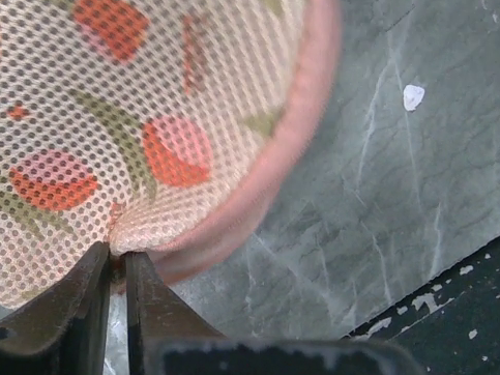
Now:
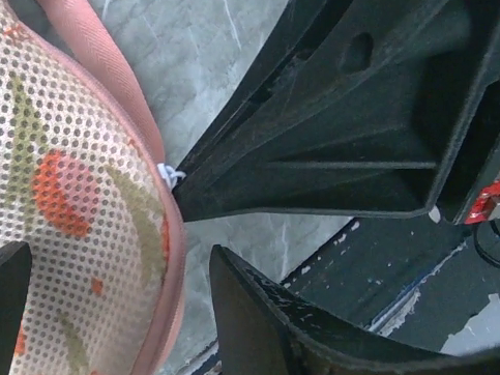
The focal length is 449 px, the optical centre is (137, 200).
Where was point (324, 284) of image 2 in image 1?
[492, 292]
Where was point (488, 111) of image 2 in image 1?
out of view
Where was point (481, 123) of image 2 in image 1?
out of view
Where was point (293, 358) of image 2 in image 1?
on the gripper
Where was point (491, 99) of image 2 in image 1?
out of view
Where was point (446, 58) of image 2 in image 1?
out of view
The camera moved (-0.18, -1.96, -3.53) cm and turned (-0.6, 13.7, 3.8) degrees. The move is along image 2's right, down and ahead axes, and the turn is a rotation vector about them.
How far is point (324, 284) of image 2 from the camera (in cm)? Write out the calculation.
Match in image 1: (492, 292)
Lens distortion: too large to triangulate
Estimated depth ~ 26.1 cm
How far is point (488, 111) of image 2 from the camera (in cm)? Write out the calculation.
Match in image 1: out of view, so can't triangulate
Estimated depth ~ 10.2 cm
